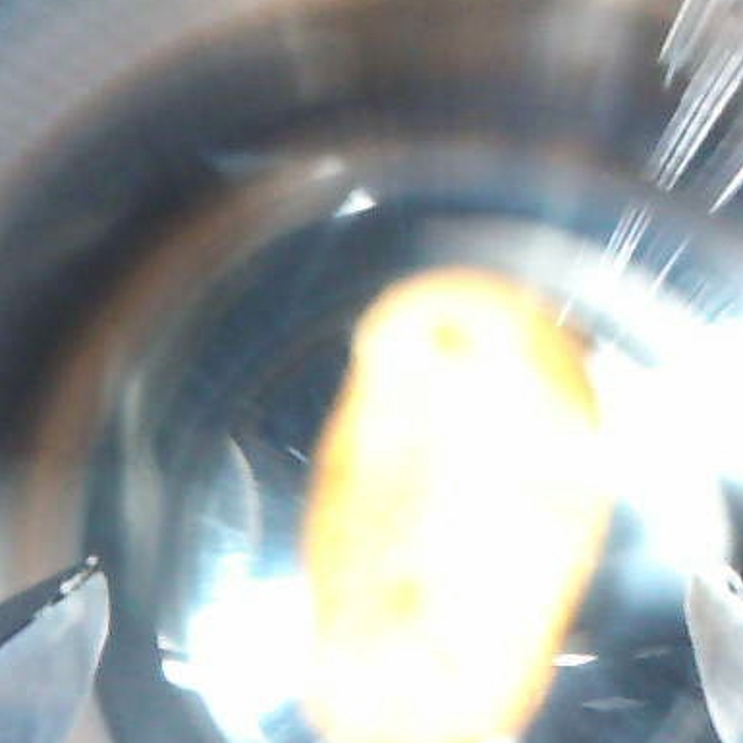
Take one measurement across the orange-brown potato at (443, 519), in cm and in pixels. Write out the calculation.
Physical size ≈ 5.6 cm
Edge pixels: (308, 495), (600, 548)
Apparent size = √((600 − 308)² + (548 − 495)²) = 297 px
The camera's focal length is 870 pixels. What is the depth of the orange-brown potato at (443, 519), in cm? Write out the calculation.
Depth = focal length × physical size ÷ apparent size = 870 × 5.6 ÷ 297 = 16.4 cm
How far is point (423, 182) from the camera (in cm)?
21.1
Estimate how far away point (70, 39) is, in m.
0.173
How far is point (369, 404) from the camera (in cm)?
17.1
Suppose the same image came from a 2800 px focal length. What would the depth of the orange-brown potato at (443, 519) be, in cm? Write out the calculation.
Depth = focal length × physical size ÷ apparent size = 2800 × 5.6 ÷ 297 = 52.8 cm
